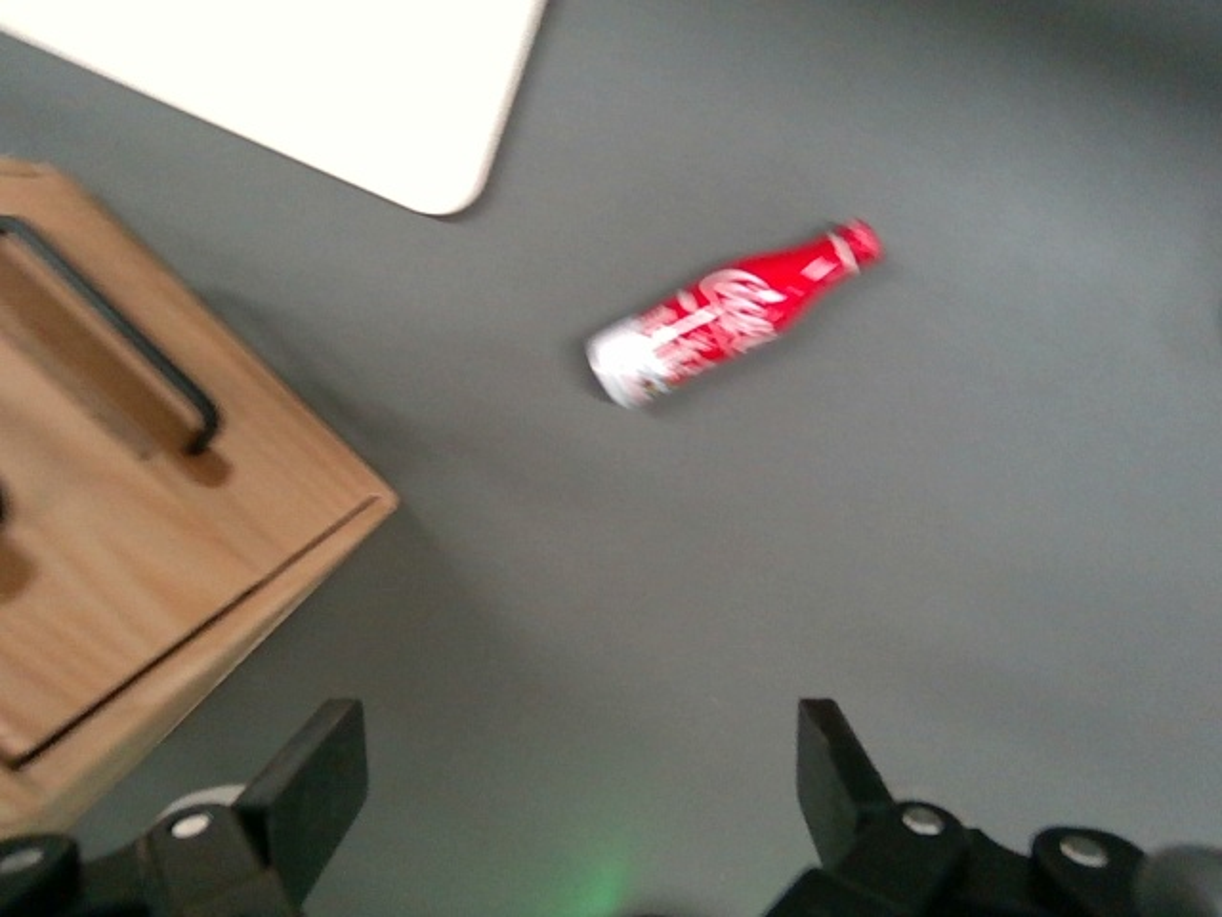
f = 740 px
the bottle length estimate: 19.5 cm
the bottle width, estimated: 5.5 cm
